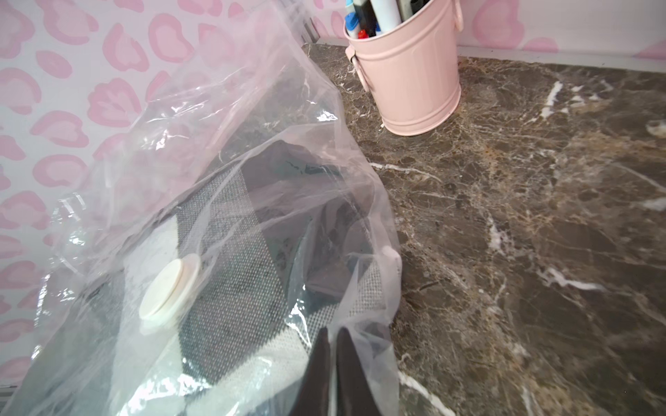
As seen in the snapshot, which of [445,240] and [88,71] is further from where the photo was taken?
[88,71]

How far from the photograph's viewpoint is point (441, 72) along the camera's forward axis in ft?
0.712

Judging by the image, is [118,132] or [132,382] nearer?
[132,382]

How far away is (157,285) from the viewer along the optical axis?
167mm

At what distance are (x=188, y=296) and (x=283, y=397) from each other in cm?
11.1

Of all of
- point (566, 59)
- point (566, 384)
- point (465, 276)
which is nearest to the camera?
point (566, 384)

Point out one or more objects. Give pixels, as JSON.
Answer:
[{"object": "small white clip", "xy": [391, 258]}]

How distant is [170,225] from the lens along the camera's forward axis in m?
0.206

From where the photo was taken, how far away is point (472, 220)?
0.205m

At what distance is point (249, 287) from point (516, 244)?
20.2 centimetres

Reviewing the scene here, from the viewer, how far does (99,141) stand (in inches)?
17.20

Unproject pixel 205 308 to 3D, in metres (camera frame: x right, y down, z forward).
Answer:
(-0.081, 0.061, 0.152)

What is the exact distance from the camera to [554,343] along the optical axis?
152mm

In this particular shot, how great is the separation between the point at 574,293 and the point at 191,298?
258 mm

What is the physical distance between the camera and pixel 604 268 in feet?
0.505

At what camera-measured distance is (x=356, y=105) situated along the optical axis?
0.344m

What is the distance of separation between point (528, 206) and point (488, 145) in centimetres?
6.6

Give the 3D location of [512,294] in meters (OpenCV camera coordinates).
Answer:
(0.135, 0.059, 0.172)
